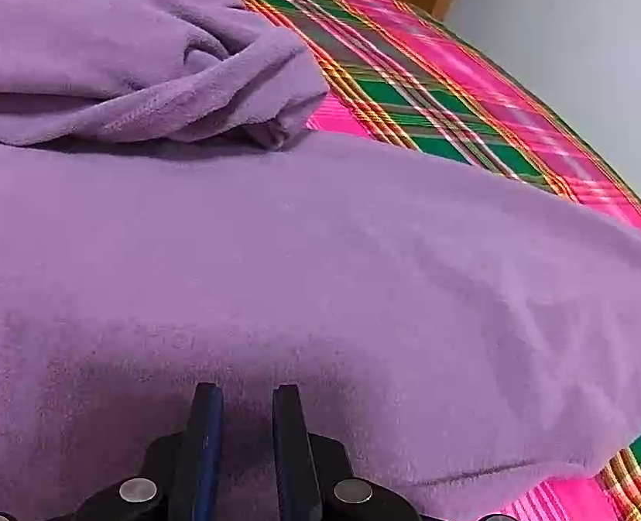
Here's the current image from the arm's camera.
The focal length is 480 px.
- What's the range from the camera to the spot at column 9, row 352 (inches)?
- 4.2 in
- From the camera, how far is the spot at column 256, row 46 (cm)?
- 17.1 cm
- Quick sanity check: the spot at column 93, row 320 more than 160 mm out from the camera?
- Nope
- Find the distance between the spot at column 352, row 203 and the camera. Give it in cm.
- 20.9 cm
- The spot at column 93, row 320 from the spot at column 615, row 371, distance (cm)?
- 22.3 cm
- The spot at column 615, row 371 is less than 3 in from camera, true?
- Nope
